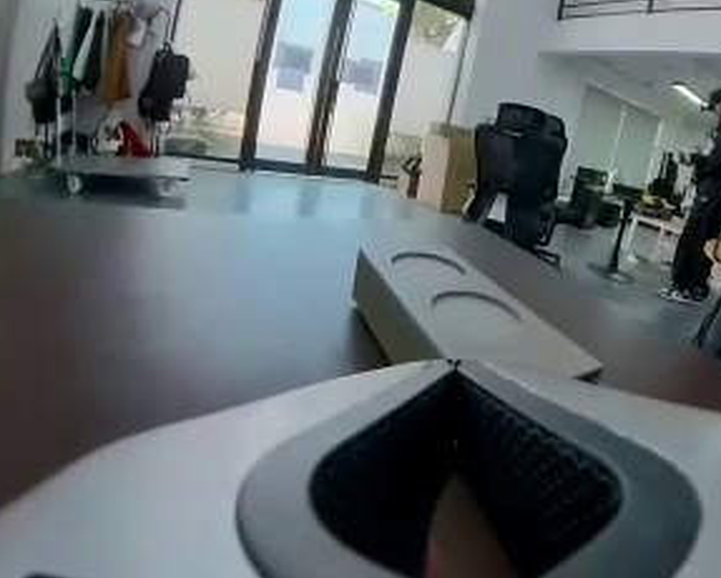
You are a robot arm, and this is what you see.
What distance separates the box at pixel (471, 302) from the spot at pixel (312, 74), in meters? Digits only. 4.58
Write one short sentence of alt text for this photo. A gripper faces a pale block with two round recesses on a dark tabletop in a bright, office-like room.
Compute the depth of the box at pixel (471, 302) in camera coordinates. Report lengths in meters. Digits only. 0.35
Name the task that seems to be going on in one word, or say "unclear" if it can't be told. Unclear
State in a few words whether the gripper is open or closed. Closed, with its tips touching
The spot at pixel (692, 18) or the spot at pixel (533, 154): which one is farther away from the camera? spot at pixel (692, 18)
